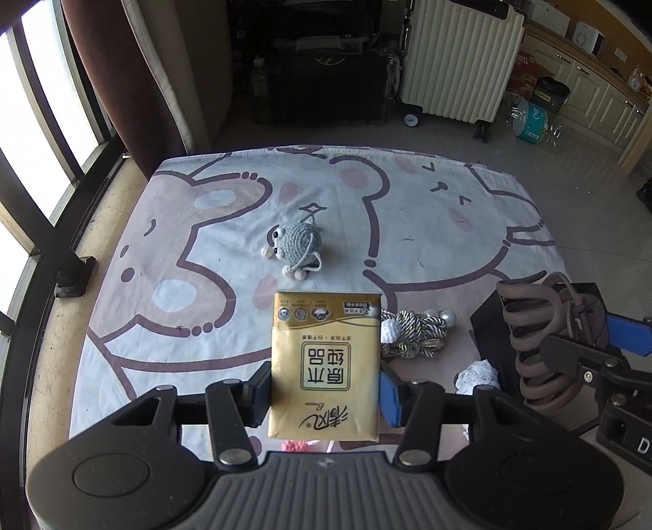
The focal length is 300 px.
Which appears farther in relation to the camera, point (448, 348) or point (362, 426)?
point (448, 348)

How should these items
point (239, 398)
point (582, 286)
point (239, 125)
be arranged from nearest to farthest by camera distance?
point (239, 398) < point (582, 286) < point (239, 125)

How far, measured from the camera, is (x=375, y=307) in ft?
0.444

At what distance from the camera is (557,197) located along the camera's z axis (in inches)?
29.74

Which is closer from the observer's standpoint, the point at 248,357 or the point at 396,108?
the point at 248,357

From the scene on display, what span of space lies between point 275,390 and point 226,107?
896 millimetres

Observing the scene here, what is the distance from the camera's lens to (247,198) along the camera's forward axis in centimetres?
42.5

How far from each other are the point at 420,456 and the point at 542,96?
1559mm

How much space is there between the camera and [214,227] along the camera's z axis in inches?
15.57

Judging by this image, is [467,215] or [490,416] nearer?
[490,416]

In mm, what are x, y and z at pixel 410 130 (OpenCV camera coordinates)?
(277, -541, 851)

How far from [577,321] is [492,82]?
966 mm

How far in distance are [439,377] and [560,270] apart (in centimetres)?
30.1

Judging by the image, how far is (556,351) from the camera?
0.121m

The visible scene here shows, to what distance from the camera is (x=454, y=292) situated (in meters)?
0.353

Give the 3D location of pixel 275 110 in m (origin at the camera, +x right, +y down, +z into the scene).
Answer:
(-0.144, -0.547, 0.761)

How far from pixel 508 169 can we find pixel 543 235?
0.534m

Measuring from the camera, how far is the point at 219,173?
449 millimetres

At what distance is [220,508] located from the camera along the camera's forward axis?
0.045m

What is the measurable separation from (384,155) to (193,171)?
32.7 centimetres

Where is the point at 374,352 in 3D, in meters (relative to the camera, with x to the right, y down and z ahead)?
(0.022, 0.024, 0.130)

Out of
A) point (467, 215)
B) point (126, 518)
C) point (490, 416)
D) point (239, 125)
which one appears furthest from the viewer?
point (239, 125)

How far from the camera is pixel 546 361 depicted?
0.412ft
